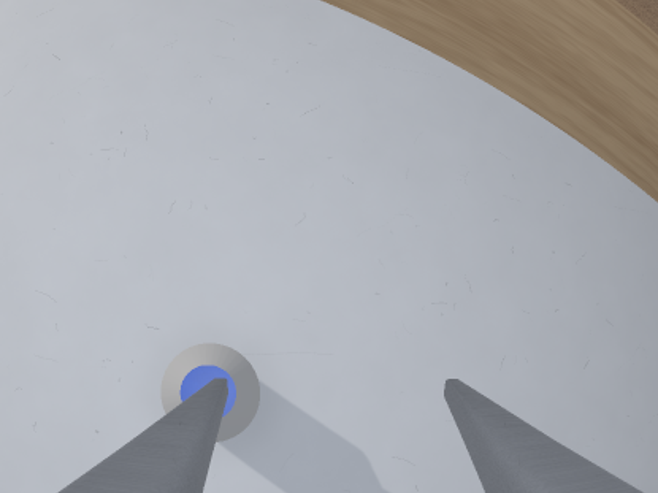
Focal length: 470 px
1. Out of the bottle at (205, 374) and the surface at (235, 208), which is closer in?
bottle at (205, 374)
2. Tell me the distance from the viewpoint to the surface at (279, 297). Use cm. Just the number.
40.9
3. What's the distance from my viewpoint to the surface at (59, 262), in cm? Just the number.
37.2
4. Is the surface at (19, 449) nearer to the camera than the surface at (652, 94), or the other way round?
surface at (19, 449)
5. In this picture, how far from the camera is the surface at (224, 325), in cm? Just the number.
39.0
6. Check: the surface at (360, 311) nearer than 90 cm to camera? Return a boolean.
True
